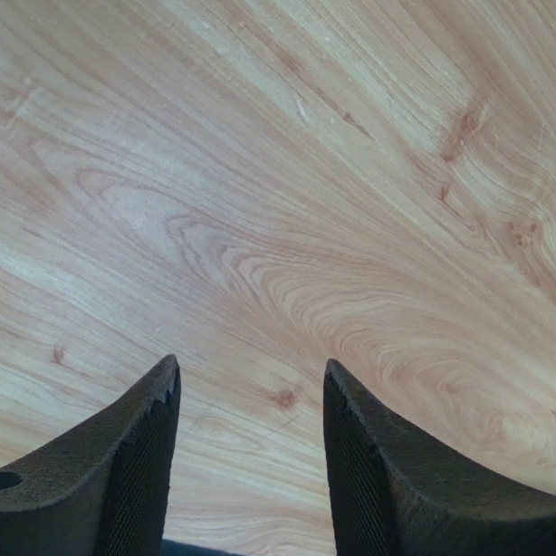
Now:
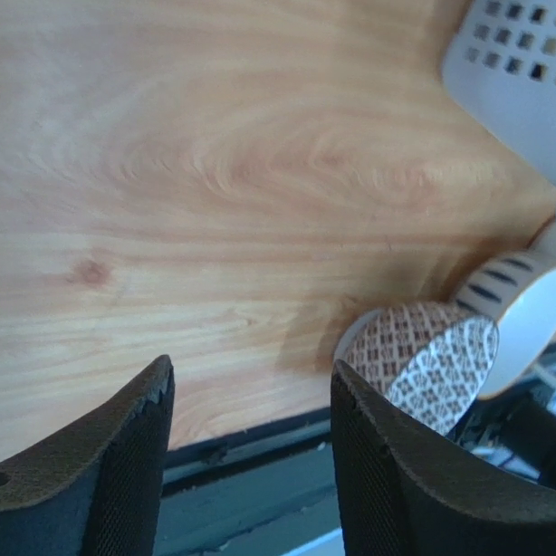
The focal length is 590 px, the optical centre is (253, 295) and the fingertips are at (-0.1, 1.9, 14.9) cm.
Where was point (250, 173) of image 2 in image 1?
[402, 376]
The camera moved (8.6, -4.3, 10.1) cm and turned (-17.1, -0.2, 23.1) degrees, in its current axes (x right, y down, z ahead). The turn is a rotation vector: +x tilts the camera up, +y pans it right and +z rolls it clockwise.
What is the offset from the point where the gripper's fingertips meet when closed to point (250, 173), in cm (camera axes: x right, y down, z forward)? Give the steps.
Match in image 1: (402, 376)
Lens distortion: small
Corrected for the turn = (402, 376) rotated by (17.1, 0.2, -23.1) degrees = (391, 136)
Parallax in x = 391 - 250 = 141 px
Pixels from centre = 391 - 253 = 138 px
Depth = (focal length * move right - pixels from centre * move ahead) / parallax = (590 * 8.6 - 138 * 10.1) / 141 = (5074 - 1393.8) / 141 = 3680.2 / 141 = 26.1 cm
Right of the camera = (x - centre x) * depth / focal length = (250 - 253) * 26.1 / 590 = -0.1 cm
Down from the camera = (y - centre y) * depth / focal length = (173 - 295) * 26.1 / 590 = -5.4 cm
Offset = (right, down, depth) - fingertips = (-0.1, -5.4, 26.1) - (-0.1, 1.9, 14.9) = (0.0, -7.3, 11.2) cm
Between the fingers? no
